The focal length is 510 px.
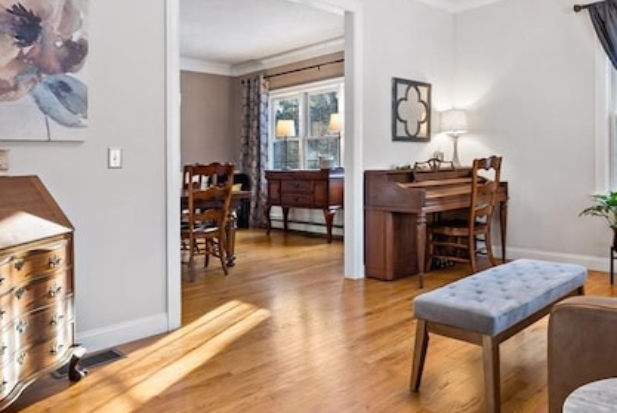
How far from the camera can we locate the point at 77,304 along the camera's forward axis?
286 centimetres

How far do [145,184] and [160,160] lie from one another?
0.17 metres

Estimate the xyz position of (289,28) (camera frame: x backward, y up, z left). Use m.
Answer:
(-5.95, 2.11, 0.22)

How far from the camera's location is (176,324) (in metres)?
3.24

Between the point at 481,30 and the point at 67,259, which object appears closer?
the point at 67,259

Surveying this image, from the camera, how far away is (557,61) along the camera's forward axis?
4414 millimetres

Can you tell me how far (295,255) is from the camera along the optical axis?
220 inches

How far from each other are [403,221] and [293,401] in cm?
241

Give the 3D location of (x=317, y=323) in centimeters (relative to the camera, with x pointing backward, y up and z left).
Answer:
(-326, -72, -6)

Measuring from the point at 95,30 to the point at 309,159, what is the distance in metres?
4.82

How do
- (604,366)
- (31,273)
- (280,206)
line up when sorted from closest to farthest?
(604,366)
(31,273)
(280,206)

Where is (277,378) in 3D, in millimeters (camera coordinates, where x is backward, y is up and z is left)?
(-2489, -802, 139)

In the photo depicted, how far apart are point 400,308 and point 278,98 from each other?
4965 millimetres

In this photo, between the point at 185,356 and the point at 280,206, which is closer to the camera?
the point at 185,356

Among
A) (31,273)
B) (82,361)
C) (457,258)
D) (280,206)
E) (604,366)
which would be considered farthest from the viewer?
(280,206)

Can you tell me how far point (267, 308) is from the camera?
3610 millimetres

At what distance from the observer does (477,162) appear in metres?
3.93

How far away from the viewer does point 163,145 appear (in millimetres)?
3114

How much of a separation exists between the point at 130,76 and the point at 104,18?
13.2 inches

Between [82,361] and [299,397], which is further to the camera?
[82,361]

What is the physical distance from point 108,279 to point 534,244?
3.69 metres

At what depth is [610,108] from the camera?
4.19 m

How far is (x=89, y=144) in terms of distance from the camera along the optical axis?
284cm
